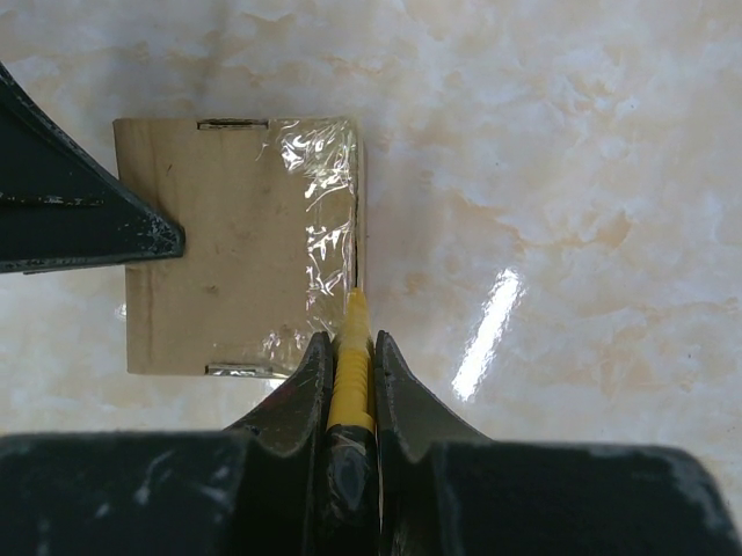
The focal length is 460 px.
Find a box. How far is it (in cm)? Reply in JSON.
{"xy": [267, 196], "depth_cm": 18.9}
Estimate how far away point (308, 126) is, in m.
0.183
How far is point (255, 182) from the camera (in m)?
0.189
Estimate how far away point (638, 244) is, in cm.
24.8
